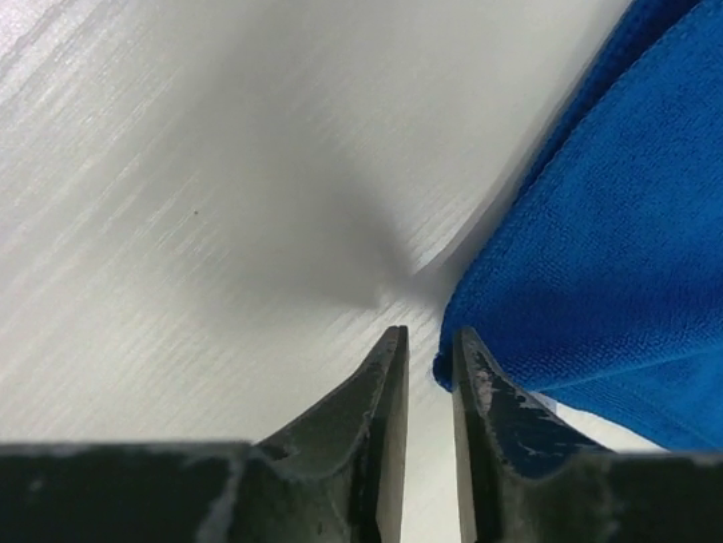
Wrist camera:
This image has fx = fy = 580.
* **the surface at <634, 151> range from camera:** 153 mm
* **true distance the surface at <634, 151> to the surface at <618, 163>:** 6 mm
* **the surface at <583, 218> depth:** 158 mm
